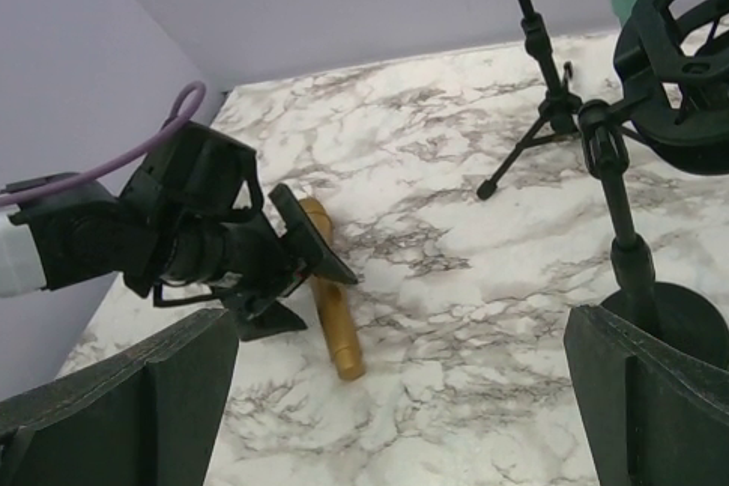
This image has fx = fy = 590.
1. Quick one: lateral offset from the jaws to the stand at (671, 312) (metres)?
0.201 m right
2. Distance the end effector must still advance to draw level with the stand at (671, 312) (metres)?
0.173 m
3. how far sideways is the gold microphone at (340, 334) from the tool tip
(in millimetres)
72 mm left
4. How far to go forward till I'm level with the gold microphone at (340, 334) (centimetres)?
21.9 cm
